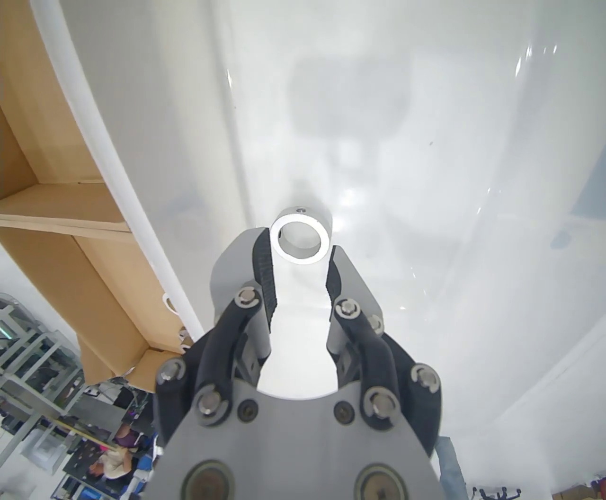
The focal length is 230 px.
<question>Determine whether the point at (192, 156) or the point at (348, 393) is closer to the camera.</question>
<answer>The point at (348, 393)</answer>
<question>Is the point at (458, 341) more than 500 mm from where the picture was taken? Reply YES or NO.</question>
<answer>NO</answer>
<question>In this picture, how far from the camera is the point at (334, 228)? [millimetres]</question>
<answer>189 mm</answer>
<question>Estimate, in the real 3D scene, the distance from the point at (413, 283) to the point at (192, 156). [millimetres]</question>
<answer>218 mm</answer>
